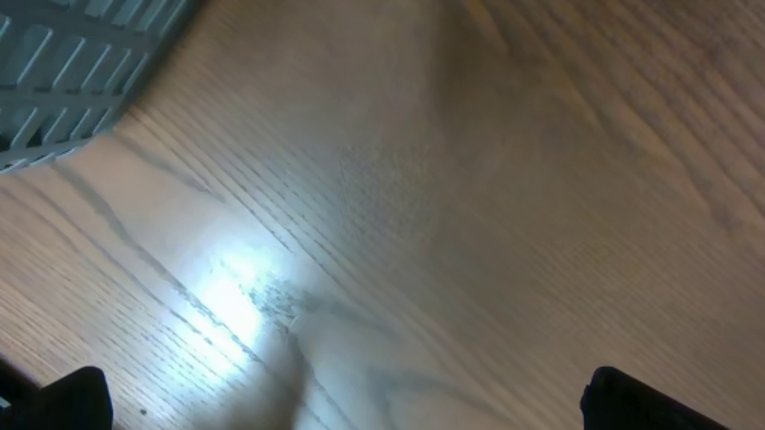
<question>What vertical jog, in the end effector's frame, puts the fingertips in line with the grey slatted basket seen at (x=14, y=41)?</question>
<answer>Up: 5.5cm</answer>
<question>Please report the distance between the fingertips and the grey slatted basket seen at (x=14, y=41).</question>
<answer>Approximately 16.3cm</answer>
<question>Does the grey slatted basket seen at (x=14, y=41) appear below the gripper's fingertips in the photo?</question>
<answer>No</answer>
